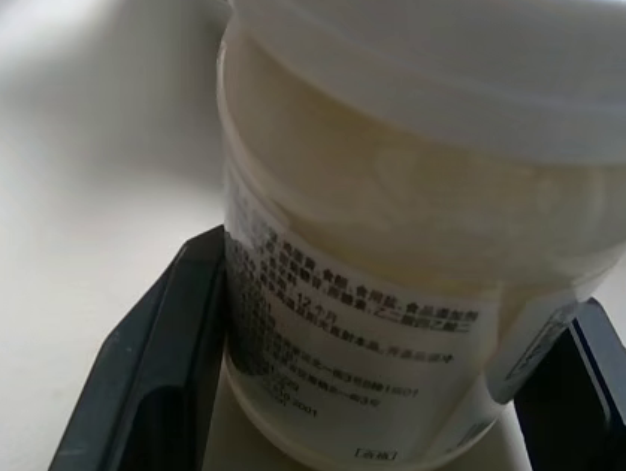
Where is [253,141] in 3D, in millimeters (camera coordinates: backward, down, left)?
(-62, -10, 6)

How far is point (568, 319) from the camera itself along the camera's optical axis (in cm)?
6.8

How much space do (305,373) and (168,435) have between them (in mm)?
18

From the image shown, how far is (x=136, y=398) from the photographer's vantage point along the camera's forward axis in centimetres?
6.6

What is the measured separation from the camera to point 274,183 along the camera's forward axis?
0.062m

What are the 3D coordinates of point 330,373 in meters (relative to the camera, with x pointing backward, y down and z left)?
(-0.075, 0.017, -0.002)

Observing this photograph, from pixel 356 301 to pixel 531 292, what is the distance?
0.019m

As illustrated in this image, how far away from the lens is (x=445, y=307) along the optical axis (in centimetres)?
6.3

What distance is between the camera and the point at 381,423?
0.080 m

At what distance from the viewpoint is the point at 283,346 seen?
7.5 cm

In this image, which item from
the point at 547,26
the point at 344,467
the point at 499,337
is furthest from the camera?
the point at 344,467

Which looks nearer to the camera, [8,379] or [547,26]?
[547,26]

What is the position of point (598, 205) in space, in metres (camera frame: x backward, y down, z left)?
(-0.056, -0.003, -0.028)

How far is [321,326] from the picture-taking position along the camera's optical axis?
70 millimetres

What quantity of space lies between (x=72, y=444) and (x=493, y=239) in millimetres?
48

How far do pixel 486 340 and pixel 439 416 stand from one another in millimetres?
17

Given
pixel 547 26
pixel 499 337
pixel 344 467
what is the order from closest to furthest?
pixel 547 26, pixel 499 337, pixel 344 467

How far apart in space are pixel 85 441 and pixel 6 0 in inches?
7.03

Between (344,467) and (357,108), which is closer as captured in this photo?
(357,108)

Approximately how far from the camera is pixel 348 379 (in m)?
0.075

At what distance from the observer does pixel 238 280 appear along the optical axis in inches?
3.04
